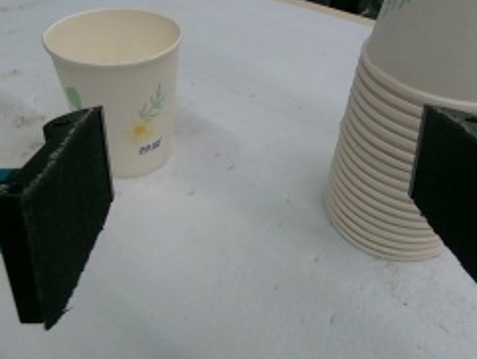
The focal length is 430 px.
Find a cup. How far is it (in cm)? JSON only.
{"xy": [111, 46], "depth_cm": 25.9}
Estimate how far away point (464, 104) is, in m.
0.16
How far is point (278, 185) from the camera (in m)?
0.26
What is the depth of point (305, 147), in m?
0.29
